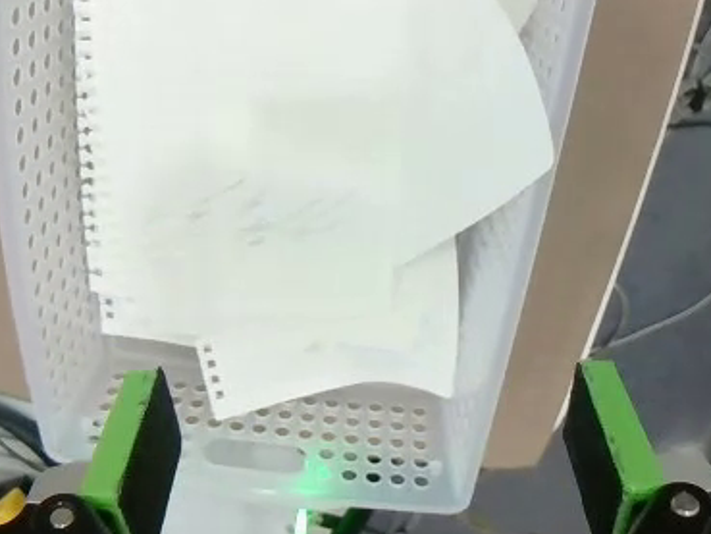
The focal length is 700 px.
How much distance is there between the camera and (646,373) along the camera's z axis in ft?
4.921

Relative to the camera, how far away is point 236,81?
0.935ft

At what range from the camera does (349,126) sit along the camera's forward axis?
0.950ft

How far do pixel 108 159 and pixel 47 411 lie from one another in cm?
12.1

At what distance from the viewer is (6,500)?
657mm

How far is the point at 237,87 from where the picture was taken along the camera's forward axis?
286 millimetres

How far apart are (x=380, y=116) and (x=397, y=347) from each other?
0.123m

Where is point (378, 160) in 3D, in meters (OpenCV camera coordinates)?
(0.010, -0.045, 0.297)

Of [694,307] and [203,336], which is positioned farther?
[694,307]

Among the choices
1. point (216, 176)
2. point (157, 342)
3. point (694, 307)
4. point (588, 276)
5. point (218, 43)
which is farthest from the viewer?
point (694, 307)

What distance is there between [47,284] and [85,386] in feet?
0.258

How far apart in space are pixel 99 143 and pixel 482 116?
0.569 ft

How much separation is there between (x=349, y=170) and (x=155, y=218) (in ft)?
0.317

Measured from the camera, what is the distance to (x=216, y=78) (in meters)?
0.285

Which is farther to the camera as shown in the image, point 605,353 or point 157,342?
point 605,353

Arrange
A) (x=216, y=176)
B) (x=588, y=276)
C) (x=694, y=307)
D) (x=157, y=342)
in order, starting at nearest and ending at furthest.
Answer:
1. (x=216, y=176)
2. (x=588, y=276)
3. (x=157, y=342)
4. (x=694, y=307)

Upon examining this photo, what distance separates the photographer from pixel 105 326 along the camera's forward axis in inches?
14.34

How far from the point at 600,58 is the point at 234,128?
164mm

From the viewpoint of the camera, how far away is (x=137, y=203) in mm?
319

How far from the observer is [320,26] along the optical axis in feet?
0.870

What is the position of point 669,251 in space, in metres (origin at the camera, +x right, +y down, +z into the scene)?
(0.638, -0.025, 1.333)

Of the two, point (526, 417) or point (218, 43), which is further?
point (526, 417)

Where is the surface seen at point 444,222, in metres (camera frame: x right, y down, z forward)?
(0.038, -0.019, 0.300)
